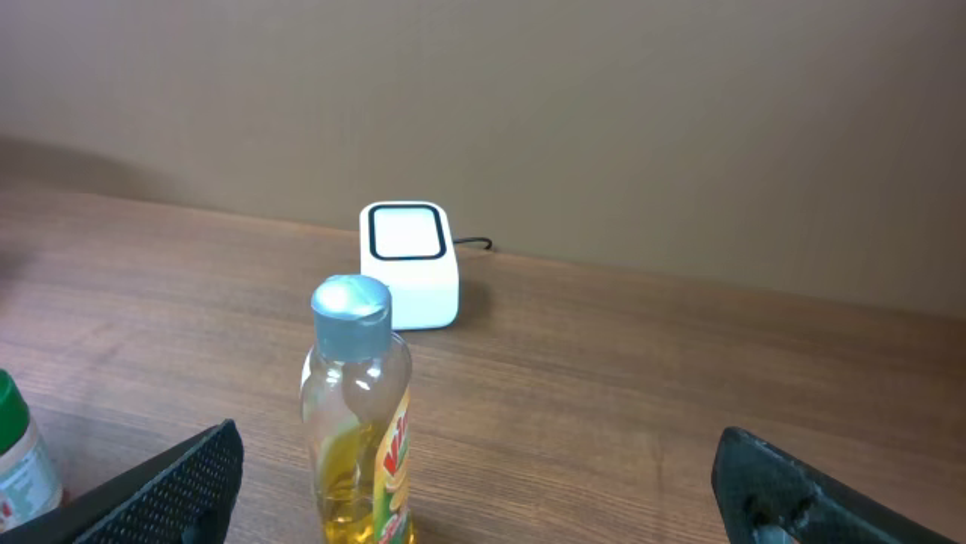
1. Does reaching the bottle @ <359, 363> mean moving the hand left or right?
Should be left.
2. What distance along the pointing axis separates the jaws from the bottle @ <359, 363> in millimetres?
Approximately 89 mm.
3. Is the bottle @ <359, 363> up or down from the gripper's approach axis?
It's down.
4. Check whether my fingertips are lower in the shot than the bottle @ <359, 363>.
Yes.
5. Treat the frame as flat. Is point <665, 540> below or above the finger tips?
Point <665, 540> appears below the finger tips in the frame.
